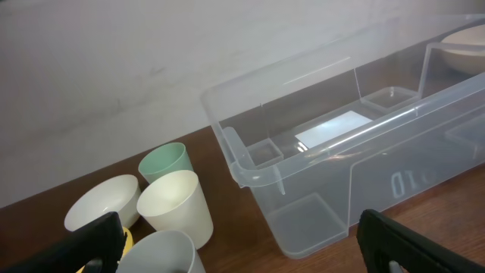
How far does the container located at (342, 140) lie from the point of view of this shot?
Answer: 18.3 cm
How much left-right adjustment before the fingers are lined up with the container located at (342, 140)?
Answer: 7.4 cm to the right
